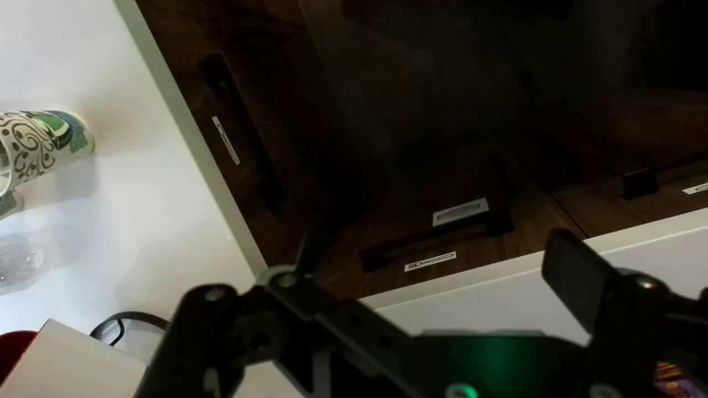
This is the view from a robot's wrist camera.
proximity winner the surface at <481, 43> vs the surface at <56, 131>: The surface at <56, 131>.
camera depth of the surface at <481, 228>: 23 inches.
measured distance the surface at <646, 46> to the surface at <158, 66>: 48 inches.
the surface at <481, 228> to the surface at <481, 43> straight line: 30 inches.
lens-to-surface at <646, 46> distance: 43 inches.
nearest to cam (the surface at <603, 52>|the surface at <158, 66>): The surface at <158, 66>.
